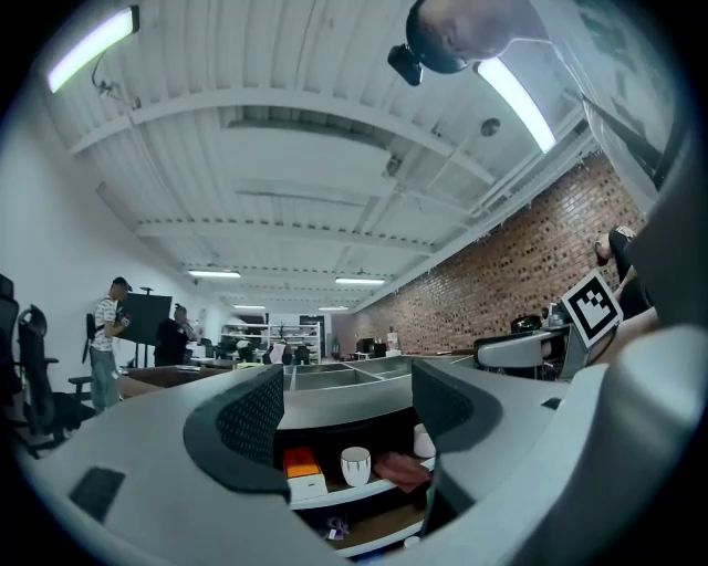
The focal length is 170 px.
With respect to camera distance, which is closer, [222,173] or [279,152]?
[279,152]

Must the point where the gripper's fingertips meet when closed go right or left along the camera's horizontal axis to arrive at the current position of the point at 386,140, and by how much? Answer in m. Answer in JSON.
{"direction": "right", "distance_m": 0.346}

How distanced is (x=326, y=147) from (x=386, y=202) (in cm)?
129.7

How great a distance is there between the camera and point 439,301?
10.722ft

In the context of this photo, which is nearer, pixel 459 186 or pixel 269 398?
pixel 269 398

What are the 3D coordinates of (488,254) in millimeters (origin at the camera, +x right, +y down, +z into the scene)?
(2289, -431, 2325)

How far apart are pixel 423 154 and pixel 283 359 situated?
12.156ft

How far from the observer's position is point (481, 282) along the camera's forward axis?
2420 mm

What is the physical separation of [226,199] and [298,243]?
145.7 cm

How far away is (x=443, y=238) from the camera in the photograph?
3189 millimetres

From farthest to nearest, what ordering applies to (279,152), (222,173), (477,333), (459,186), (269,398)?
1. (477,333)
2. (459,186)
3. (222,173)
4. (279,152)
5. (269,398)

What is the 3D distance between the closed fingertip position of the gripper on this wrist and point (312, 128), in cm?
167.2

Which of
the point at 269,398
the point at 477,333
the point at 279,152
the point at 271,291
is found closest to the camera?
the point at 269,398

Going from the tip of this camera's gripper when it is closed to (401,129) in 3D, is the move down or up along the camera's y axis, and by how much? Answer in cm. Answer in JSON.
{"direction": "up", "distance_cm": 138.9}

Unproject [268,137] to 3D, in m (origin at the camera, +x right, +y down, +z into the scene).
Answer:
(-0.675, -1.157, 1.016)

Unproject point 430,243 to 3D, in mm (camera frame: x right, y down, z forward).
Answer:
(1729, -805, 3407)

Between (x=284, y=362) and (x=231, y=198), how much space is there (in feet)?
9.135

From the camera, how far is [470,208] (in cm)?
212.1

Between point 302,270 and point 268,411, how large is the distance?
4.350m

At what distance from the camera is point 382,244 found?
122.39 inches

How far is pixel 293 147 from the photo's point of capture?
1.138 m

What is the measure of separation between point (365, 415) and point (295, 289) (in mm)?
4524

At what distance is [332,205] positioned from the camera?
2.261 metres

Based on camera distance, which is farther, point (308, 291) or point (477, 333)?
point (308, 291)

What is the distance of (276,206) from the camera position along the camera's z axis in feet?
7.009

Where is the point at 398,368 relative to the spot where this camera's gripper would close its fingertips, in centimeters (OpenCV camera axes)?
(23.4, 40.3, 67.3)

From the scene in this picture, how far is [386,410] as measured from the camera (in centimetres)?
32.5
